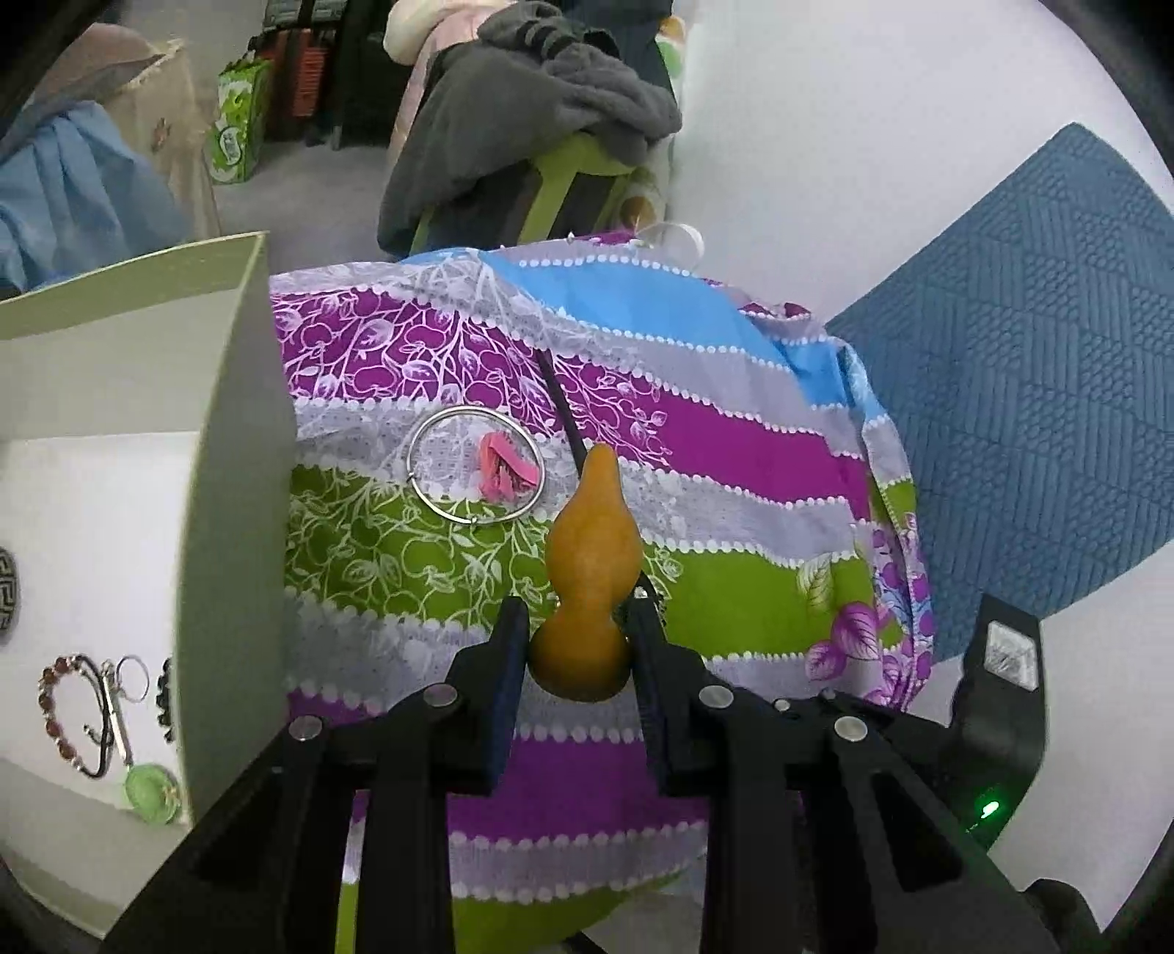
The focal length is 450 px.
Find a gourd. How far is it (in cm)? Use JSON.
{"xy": [580, 657], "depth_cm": 10.8}
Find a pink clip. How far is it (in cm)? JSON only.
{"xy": [507, 475], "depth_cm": 19.9}
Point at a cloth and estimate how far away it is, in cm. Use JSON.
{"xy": [748, 428], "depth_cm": 31.7}
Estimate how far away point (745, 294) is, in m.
0.413
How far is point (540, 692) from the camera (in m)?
0.176
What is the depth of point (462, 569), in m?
0.181
